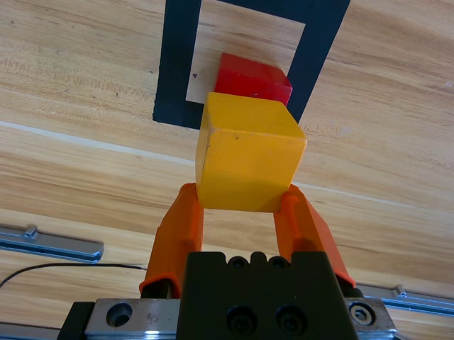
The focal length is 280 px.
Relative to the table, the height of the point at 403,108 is 0 mm.
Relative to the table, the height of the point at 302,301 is 147 mm.
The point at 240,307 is 149 mm above the table.
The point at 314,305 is 148 mm above the table.
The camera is 186 mm above the table.
